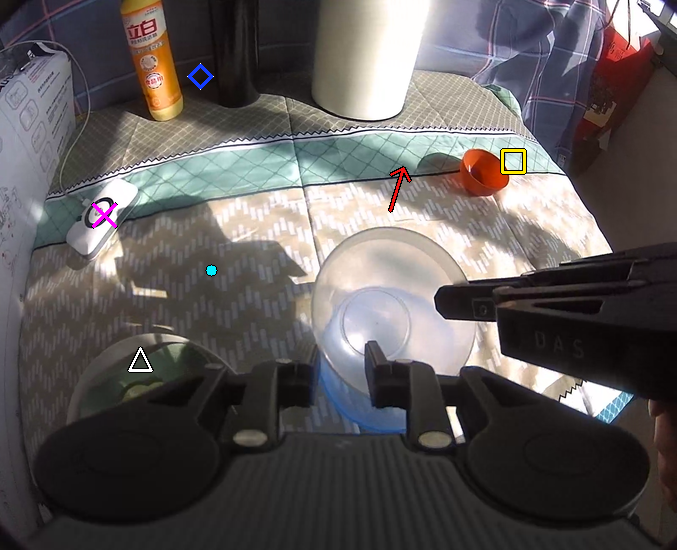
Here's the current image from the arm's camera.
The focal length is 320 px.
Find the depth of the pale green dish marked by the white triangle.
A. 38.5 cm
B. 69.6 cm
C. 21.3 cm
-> C
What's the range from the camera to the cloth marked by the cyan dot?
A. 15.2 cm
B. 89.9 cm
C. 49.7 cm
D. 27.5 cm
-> D
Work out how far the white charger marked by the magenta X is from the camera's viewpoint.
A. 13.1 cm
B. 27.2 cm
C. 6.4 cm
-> B
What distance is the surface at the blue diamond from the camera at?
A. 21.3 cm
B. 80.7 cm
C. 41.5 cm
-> C
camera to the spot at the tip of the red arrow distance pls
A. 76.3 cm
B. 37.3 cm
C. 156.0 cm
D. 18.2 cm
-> B
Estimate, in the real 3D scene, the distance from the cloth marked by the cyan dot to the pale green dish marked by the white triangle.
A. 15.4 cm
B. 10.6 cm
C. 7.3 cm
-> B
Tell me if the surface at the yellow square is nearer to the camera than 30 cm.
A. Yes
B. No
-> B
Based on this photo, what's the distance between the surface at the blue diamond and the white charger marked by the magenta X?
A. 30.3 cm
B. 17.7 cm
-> A
